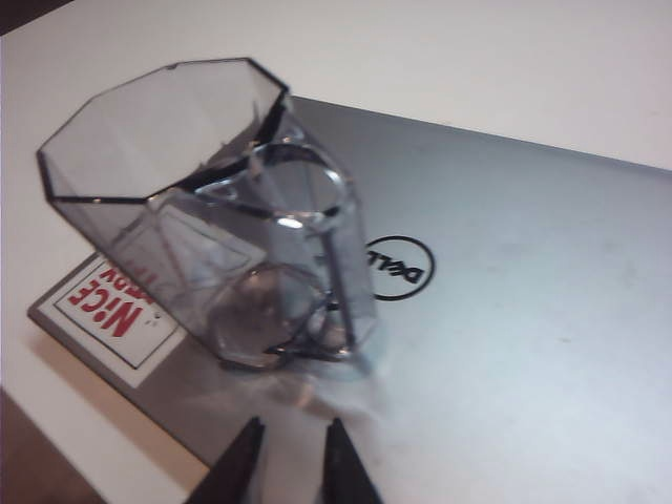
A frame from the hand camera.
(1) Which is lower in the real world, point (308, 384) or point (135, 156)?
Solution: point (308, 384)
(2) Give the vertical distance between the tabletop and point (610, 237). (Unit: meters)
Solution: 0.021
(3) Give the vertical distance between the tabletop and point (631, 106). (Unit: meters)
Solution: 0.000
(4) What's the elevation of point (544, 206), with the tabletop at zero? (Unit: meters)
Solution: 0.021
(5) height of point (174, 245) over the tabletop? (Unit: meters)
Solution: 0.102
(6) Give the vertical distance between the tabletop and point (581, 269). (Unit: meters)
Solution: 0.021
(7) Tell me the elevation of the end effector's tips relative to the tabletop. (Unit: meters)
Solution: 0.100
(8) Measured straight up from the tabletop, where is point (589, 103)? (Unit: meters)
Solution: 0.000
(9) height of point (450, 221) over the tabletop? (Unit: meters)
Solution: 0.021
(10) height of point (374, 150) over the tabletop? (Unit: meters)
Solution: 0.022
